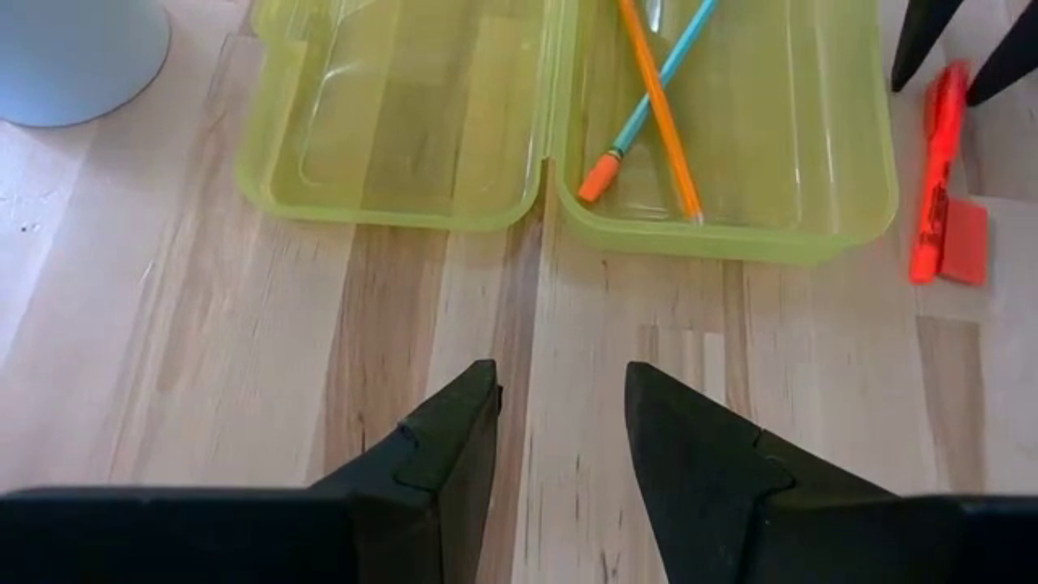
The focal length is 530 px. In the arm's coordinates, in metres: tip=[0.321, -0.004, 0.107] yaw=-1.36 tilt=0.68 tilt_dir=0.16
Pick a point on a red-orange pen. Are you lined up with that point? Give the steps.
Red-orange pen: pixel (946, 94)
Spot straight below the gripper: (535, 434)
Gap right in the image ≈ 0.222 m
Gap up in the image ≈ 0.176 m
Image right, in the arm's axes = (cos(yaw), sin(yaw)) = (cos(-1.36), sin(-1.36)) = (0.209, -0.978)
Image up, in the arm's axes = (-sin(yaw), cos(yaw)) = (0.978, 0.209)
Move = gap right * image right + gap up * image up = 0.222 * (0.209, -0.978) + 0.176 * (0.978, 0.209) = (0.219, -0.180) m
New position = tip + move = (0.321, -0.004) + (0.219, -0.180) = (0.540, -0.184) m
Distance to move = sqrt(0.219^2 + (-0.180)^2) = 0.283 m
Lined up (within 0.02 m)? 0.283 >= 0.02, so no
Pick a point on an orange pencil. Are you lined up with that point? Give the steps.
Orange pencil: pixel (646, 64)
Spot straight below the gripper: (535, 434)
Gap right in the image ≈ 0.058 m
Gap up in the image ≈ 0.184 m
Image right, in the arm's axes = (cos(yaw), sin(yaw)) = (cos(-1.36), sin(-1.36)) = (0.209, -0.978)
Image up, in the arm's axes = (-sin(yaw), cos(yaw)) = (0.978, 0.209)
Move = gap right * image right + gap up * image up = 0.058 * (0.209, -0.978) + 0.184 * (0.978, 0.209) = (0.192, -0.018) m
New position = tip + move = (0.321, -0.004) + (0.192, -0.018) = (0.513, -0.022) m
Distance to move = sqrt(0.192^2 + (-0.018)^2) = 0.193 m
Lined up (within 0.02 m)? 0.193 >= 0.02, so no
